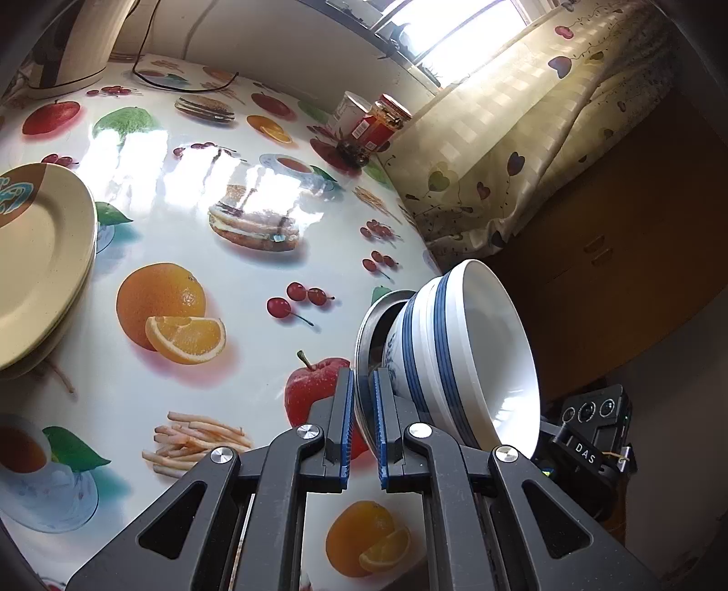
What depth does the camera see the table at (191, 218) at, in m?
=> ~0.191 m
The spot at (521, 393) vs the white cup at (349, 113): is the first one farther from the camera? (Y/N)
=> N
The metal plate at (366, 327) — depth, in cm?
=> ~13.9 cm
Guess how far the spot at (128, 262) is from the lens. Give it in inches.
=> ~5.5 in
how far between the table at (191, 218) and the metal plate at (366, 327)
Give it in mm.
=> ~172 mm
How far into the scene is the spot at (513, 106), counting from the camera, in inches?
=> ~16.8 in
